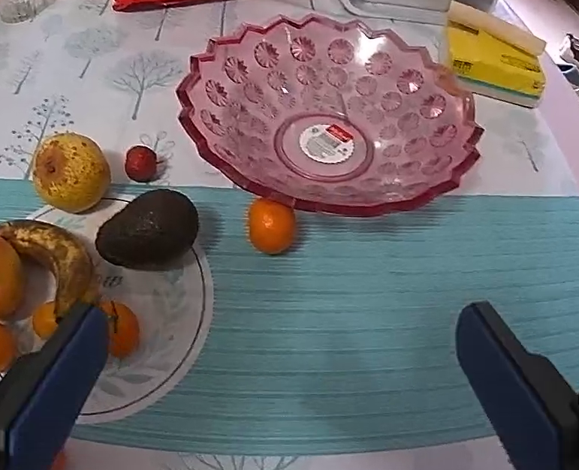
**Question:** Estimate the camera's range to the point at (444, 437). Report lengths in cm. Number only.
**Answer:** 29.8

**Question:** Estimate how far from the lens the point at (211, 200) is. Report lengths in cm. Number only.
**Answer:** 40.2

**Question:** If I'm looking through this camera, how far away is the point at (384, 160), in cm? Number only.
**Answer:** 43.8

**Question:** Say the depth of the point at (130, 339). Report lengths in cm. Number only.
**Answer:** 30.2

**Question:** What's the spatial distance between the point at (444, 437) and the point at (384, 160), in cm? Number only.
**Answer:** 26.3

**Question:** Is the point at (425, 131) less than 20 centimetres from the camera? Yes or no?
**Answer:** no

